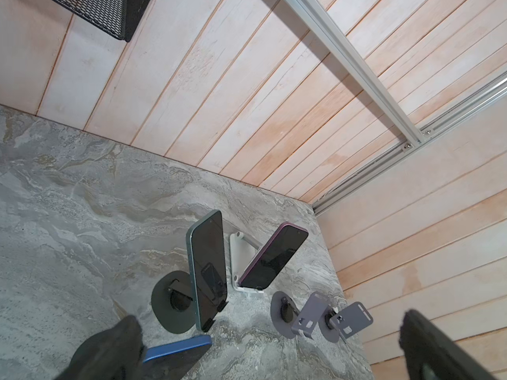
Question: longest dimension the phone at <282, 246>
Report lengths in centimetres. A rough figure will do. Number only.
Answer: 15

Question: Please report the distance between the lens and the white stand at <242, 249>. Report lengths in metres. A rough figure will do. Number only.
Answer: 0.55

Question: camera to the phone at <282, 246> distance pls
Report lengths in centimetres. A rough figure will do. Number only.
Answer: 48

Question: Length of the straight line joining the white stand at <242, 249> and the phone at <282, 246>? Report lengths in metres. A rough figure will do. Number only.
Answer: 0.11

